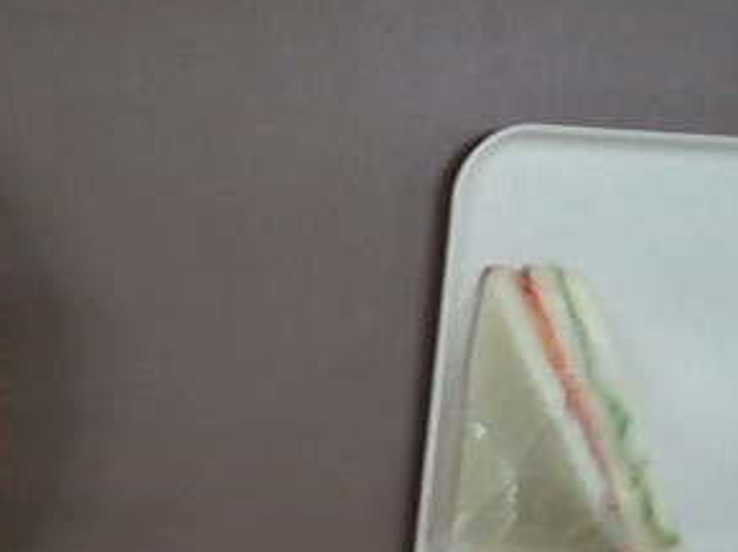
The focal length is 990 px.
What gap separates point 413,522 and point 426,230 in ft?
0.48

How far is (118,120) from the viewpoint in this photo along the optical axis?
0.44 metres

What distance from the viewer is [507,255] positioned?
48.7 centimetres

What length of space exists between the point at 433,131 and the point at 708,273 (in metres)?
0.15

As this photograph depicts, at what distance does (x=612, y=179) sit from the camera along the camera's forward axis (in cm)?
49.3

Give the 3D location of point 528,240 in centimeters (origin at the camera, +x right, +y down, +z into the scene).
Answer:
(7.3, -1.5, 48.8)

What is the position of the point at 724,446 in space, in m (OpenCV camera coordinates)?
(0.179, 0.088, 0.524)

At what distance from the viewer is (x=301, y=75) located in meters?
0.46

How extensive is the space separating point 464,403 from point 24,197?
23.0 centimetres

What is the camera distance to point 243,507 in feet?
1.56

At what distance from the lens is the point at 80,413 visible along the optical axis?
1.480 ft

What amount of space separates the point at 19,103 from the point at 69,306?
0.09 meters

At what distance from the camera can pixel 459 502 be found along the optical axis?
492 millimetres

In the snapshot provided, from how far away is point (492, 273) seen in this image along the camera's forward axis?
484 mm

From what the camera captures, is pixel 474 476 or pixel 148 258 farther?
pixel 474 476

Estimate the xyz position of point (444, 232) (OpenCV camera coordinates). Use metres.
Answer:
(0.034, -0.019, 0.481)

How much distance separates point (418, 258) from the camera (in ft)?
1.57

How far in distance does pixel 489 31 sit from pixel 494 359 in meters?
0.15

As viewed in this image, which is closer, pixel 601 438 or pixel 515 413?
pixel 601 438

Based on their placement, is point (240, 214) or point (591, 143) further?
point (591, 143)

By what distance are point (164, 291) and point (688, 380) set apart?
0.865 ft
